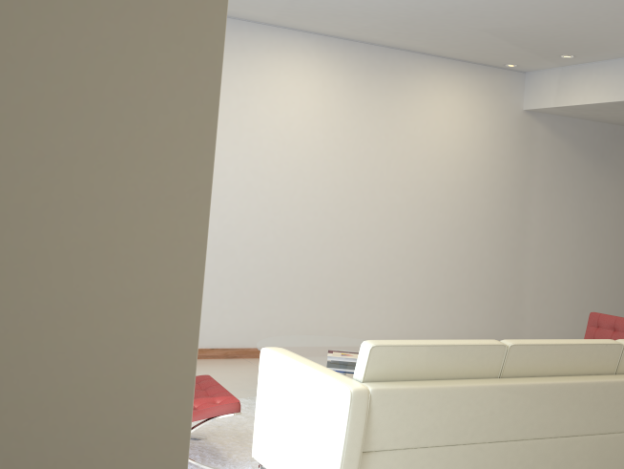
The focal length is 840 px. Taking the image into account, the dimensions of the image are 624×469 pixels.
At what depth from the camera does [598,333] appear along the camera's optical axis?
6.83 metres

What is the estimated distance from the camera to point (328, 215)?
8.43 m

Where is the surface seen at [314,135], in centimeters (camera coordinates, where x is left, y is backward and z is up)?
(-2, -830, 98)

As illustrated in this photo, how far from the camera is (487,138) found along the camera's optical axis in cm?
927

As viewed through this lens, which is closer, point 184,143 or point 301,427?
point 184,143

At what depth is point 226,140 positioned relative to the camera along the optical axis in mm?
7891

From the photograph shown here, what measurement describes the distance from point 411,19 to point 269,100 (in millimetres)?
1611

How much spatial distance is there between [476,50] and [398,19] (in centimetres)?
141

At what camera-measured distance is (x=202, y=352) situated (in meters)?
7.92

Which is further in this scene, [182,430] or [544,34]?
[544,34]

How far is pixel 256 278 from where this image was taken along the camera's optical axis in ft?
26.7

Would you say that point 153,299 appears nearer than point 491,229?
Yes

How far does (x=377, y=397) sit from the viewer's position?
12.3 ft

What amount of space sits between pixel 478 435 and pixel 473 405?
0.17 metres

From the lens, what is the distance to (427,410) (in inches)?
153

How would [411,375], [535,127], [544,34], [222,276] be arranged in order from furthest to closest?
[535,127] > [222,276] > [544,34] > [411,375]

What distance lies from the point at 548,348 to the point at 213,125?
299cm

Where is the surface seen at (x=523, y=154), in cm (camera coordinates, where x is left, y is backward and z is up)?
(-240, -952, 91)

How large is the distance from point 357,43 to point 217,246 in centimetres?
250

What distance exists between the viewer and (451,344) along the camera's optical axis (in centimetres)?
396

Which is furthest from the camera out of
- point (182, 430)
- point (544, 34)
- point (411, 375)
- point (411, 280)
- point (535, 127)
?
point (535, 127)

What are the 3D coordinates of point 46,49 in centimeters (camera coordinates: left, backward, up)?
(49, -154, 34)

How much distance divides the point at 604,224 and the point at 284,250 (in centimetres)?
425
